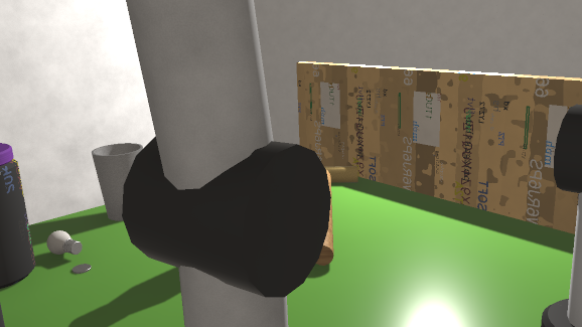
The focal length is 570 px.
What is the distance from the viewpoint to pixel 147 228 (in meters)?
0.314

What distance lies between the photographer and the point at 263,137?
0.983 ft

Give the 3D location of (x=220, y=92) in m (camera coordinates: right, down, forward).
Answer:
(-0.035, -0.035, 0.275)

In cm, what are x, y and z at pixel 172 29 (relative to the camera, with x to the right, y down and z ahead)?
(-5.5, -6.3, 26.1)

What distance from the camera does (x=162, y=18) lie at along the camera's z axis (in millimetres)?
260

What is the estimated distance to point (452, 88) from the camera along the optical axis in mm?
852

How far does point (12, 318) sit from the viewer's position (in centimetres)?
55.2

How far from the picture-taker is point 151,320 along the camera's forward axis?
544mm

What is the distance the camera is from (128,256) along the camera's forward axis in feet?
2.252

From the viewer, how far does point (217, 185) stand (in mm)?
287

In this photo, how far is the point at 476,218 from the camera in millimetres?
766

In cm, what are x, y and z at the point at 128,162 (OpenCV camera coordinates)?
(-22.7, -0.1, 77.6)
